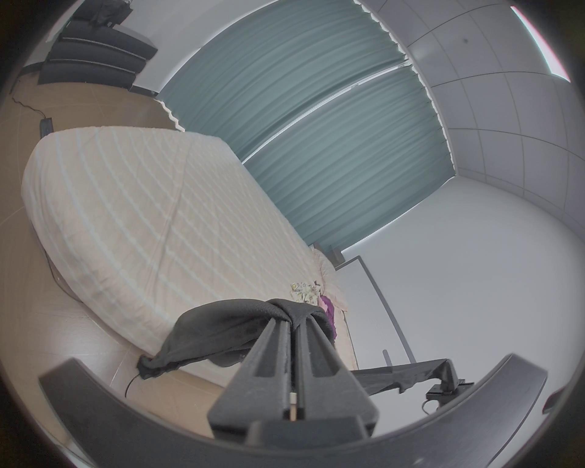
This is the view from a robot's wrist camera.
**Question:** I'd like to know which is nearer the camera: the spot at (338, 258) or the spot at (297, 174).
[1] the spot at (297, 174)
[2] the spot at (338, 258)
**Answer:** [1]

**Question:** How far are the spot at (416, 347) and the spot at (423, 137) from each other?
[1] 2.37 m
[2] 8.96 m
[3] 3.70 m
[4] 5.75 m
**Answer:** [1]

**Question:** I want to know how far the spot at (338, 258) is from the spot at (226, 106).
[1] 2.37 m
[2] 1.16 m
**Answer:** [1]

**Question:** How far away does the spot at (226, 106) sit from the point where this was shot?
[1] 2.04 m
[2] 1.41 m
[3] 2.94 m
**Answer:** [2]

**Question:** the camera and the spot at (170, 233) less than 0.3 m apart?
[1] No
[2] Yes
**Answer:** [1]

